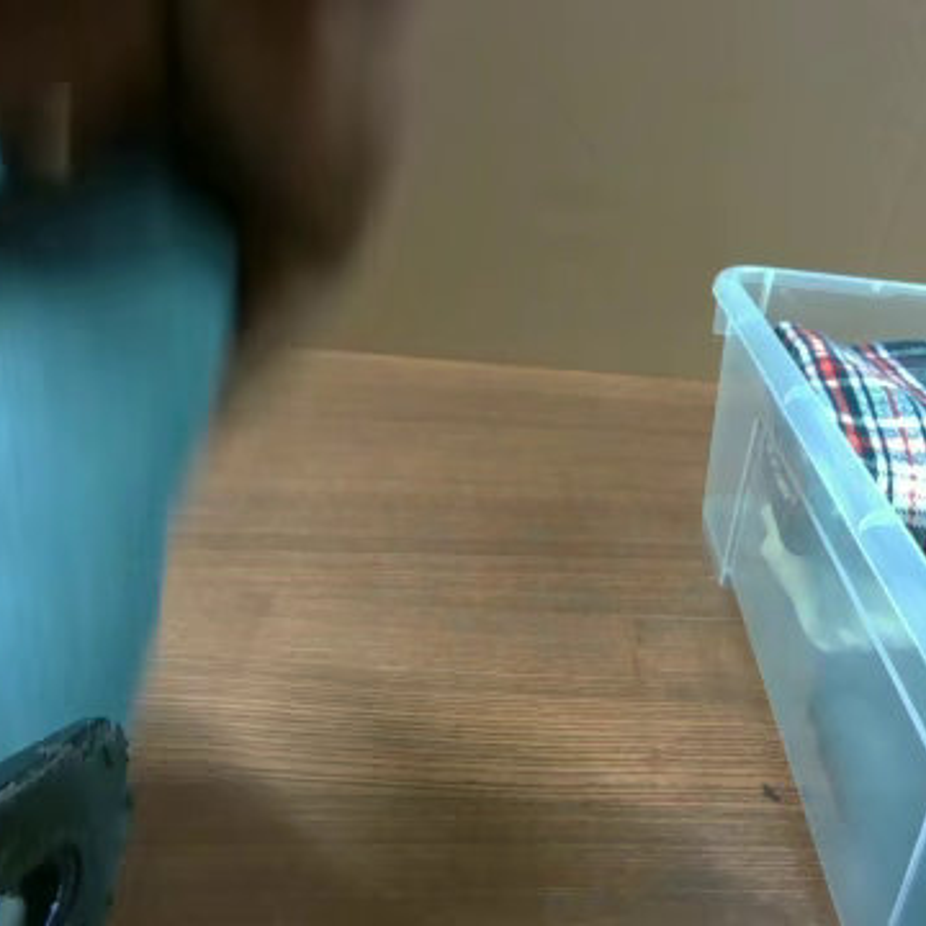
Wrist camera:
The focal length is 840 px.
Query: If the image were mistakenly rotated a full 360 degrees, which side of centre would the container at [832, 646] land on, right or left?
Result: right
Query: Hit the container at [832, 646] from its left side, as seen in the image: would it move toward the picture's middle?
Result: no
